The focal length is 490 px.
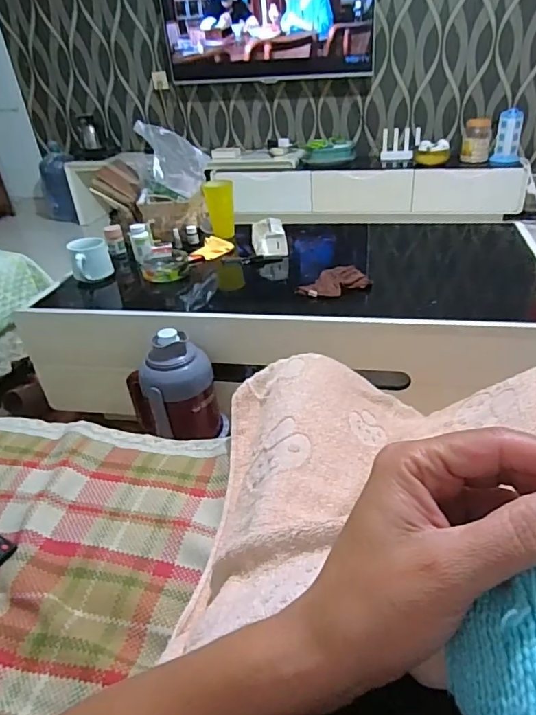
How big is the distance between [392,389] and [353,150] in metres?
1.930

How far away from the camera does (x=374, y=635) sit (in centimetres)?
15.9

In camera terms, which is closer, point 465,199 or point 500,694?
point 500,694

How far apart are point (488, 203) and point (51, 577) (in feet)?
8.505

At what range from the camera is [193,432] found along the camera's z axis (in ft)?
3.560

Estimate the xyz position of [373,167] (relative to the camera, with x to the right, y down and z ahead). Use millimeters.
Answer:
(573, -1014, 2654)

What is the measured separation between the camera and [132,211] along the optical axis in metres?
1.486

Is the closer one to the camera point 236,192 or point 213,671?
point 213,671

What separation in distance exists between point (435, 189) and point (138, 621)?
2.590 meters

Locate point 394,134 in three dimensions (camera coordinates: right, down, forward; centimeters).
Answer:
(68.0, -117.6, 262.9)

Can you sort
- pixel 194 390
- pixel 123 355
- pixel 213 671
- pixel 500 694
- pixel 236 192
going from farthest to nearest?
pixel 236 192 > pixel 123 355 > pixel 194 390 > pixel 213 671 > pixel 500 694

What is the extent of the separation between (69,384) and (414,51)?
2.280 m

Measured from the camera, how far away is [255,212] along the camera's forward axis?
2.847 m

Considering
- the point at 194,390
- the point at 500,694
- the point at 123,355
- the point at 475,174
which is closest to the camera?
the point at 500,694

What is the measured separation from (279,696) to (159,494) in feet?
1.572

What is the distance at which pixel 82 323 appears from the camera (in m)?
1.344

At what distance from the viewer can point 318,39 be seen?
2480 millimetres

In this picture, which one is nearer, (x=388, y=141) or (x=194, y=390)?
(x=194, y=390)

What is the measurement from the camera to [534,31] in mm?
2236

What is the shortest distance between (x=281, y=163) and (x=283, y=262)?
4.921ft

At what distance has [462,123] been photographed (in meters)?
2.514

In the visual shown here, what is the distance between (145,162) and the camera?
152.7 cm

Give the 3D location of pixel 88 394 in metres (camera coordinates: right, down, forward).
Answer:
(-0.499, 0.107, 1.405)
